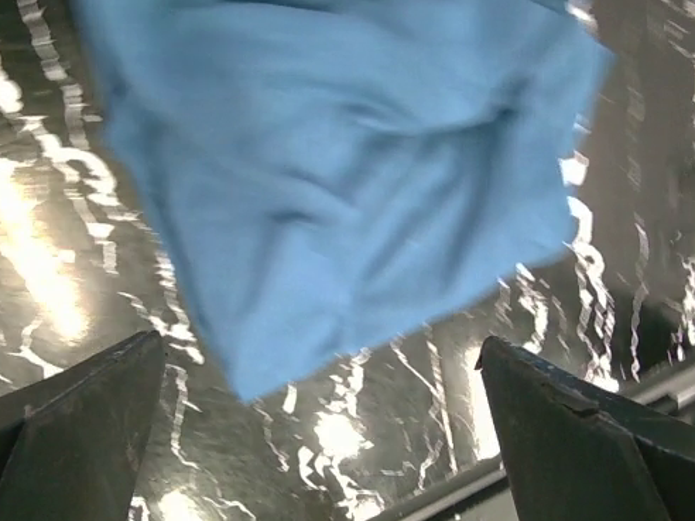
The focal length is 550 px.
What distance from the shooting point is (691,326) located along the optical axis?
46.3 centimetres

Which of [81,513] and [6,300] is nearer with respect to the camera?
[81,513]

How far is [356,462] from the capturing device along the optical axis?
376mm

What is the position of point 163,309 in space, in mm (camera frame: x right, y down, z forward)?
(-99, 27, 293)

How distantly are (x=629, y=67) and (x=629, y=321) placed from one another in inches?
7.54

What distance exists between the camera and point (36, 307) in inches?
10.56

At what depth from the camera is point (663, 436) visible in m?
0.082

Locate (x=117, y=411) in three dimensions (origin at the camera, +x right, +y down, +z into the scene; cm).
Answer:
(-4.9, 3.2, 11.6)

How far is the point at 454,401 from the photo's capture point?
0.392m

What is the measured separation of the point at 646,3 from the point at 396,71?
0.682 ft

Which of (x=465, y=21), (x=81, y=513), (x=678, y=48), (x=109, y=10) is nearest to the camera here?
(x=81, y=513)

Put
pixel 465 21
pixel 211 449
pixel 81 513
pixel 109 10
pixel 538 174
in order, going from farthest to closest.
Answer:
pixel 211 449
pixel 538 174
pixel 465 21
pixel 109 10
pixel 81 513

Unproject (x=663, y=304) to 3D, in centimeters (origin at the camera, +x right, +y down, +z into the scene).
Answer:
(25.0, 3.5, 44.0)

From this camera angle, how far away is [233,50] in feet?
0.747

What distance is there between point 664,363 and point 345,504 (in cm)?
29.3

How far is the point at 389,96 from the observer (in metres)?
0.242

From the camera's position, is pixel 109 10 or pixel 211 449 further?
pixel 211 449

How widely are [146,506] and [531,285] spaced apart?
0.288 meters

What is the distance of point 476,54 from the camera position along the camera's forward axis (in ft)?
0.840

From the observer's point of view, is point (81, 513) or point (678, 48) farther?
point (678, 48)

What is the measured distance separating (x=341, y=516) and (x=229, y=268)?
0.225 meters

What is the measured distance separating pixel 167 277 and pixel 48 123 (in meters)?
0.092

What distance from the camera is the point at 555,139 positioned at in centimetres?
28.9
